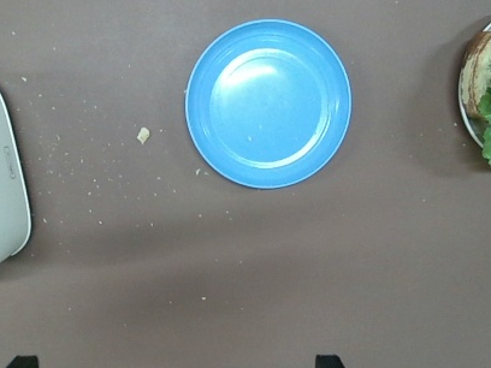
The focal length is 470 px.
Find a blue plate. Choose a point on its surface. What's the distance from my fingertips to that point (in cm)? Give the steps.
Where the fingertips would meet: at (179, 365), depth ≈ 16.4 cm
Blue plate: at (267, 94), depth ≈ 56.8 cm
Ahead = object depth - fingertip depth = 56.8 - 16.4 = 40.4 cm
Right of the fingertips ≈ 8.2 cm
Down from the fingertips ≈ -17.7 cm
Distance = √(ahead² + right² + down²) = √(40.4² + 8.2² + (-17.7)²) = 44.9 cm
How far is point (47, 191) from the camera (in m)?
0.58
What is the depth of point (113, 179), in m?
0.59
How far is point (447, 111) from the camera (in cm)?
58.8
